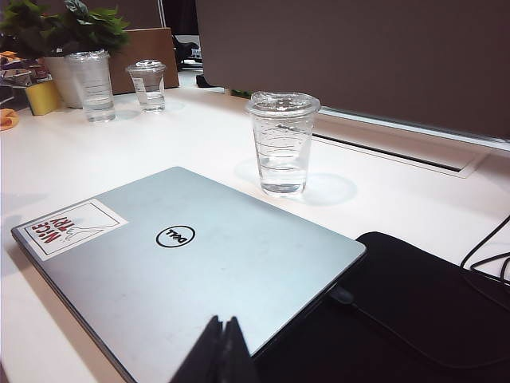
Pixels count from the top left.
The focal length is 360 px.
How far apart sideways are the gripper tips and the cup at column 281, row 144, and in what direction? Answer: 29 millimetres right
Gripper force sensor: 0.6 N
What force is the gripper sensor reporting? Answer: The gripper force sensor is reporting 0.6 N.
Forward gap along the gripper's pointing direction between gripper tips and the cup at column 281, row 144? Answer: 352 millimetres
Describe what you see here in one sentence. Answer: A closed Dell laptop with a sticker on its lid lies on a white table, with transparent cups, a potted plant and a dark panel around it.
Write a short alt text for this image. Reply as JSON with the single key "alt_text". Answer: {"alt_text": "A closed laptop on a desk with clear cups and a potted plant behind it"}
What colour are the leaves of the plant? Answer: The leaves of the plant are green.
